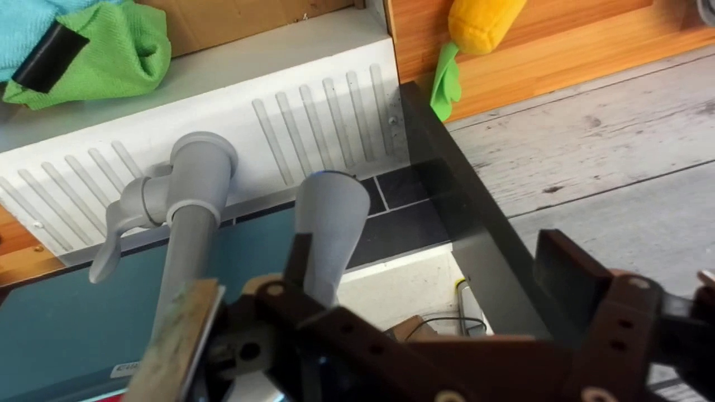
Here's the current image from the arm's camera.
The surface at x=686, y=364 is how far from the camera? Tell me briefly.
The depth of the surface at x=686, y=364 is 10.5 cm.
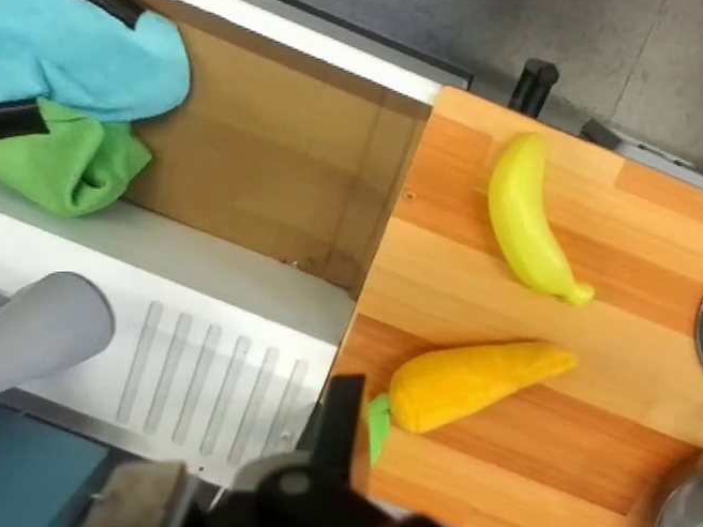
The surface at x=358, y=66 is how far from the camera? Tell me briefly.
The depth of the surface at x=358, y=66 is 45.1 cm.
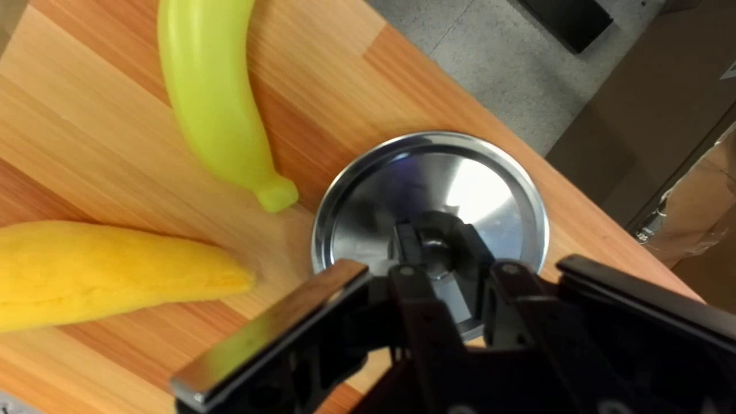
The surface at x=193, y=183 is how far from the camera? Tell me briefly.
The depth of the surface at x=193, y=183 is 17.9 cm.
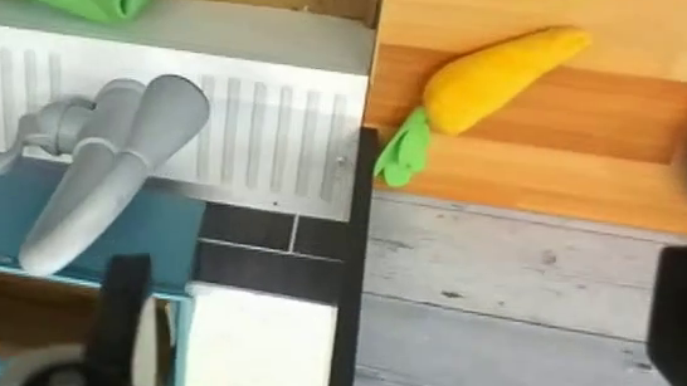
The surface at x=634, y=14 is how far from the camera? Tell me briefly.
The depth of the surface at x=634, y=14 is 58.5 cm.
